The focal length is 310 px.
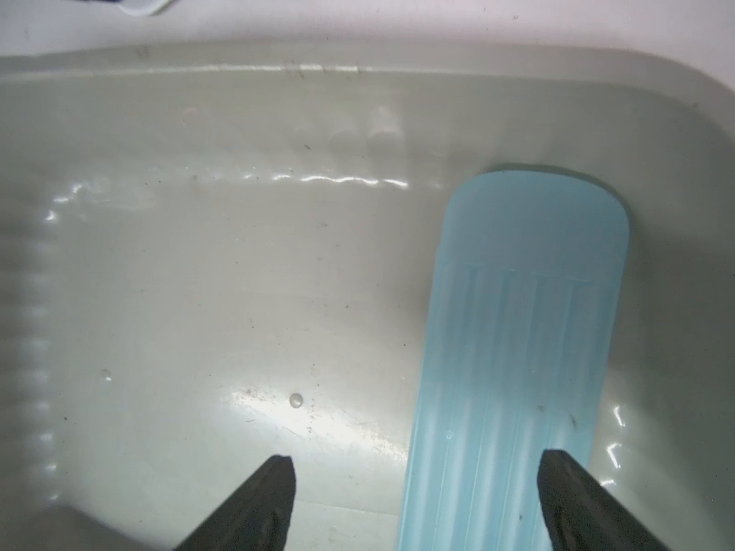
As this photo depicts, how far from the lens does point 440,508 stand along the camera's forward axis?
0.14 m

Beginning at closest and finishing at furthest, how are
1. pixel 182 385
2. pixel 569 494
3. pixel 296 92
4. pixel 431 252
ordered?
pixel 569 494 < pixel 296 92 < pixel 431 252 < pixel 182 385

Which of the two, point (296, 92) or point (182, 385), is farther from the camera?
point (182, 385)

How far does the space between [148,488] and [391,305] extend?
0.17 meters

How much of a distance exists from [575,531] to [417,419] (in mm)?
79

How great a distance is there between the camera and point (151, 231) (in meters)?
0.17

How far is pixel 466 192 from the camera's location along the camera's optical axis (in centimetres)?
12.6

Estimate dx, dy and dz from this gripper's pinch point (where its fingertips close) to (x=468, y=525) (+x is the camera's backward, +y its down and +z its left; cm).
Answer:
(-3.9, 5.1, -3.3)

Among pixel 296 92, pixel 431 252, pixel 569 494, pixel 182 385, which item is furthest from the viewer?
pixel 182 385

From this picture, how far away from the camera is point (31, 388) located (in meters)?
0.18

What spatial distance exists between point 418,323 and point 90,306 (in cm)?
18.4

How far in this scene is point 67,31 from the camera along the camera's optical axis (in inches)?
7.29

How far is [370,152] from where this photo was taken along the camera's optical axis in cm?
14.4

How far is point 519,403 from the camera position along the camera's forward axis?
4.99 inches

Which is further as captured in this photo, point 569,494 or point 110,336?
point 110,336

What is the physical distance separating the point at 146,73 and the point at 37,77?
4.3 cm

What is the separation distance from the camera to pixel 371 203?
151mm

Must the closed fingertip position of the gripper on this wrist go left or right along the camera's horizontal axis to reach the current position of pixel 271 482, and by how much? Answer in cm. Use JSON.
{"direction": "left", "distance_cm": 3.8}

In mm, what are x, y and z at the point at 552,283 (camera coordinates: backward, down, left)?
(-122, 3, -77)

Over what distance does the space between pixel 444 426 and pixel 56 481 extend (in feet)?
0.73

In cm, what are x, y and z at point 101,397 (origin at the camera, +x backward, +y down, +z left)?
(-18.6, 6.5, 15.1)

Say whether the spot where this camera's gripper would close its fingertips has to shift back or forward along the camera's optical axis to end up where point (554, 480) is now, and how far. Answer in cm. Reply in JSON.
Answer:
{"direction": "back", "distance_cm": 2.0}

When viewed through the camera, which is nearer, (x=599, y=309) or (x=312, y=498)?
(x=599, y=309)

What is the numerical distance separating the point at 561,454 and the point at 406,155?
4.75 inches

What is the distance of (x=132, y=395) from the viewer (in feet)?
0.60

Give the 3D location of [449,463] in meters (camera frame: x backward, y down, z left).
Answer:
(-0.134, 0.079, -0.037)

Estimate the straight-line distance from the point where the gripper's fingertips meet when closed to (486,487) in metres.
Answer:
0.06
